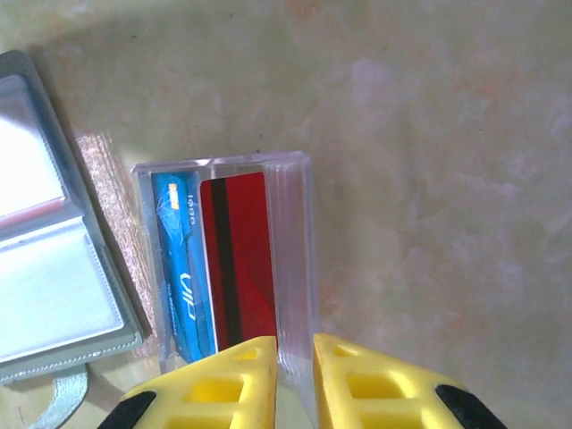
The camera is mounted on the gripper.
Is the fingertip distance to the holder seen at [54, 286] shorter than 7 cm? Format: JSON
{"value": false}
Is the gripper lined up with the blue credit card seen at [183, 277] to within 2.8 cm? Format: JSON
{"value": false}
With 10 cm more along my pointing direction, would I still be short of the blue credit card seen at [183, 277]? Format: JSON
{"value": false}
